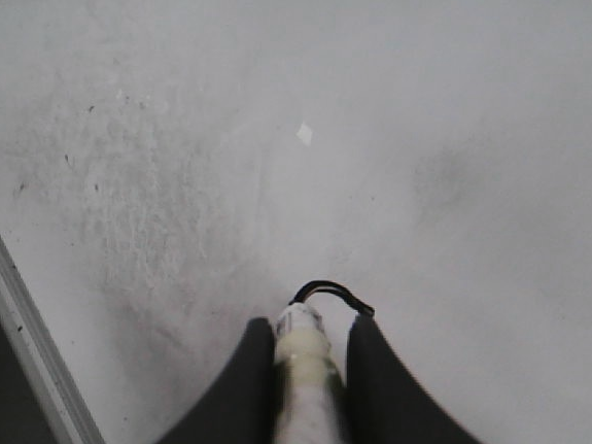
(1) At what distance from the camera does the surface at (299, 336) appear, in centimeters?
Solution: 10.9 centimeters
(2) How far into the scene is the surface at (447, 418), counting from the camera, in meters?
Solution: 0.075 meters
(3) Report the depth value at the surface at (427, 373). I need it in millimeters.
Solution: 168 millimeters
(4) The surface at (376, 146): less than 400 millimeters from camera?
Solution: yes
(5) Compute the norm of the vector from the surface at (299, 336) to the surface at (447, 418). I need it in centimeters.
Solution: 4.1 centimeters
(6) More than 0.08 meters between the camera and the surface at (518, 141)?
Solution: yes
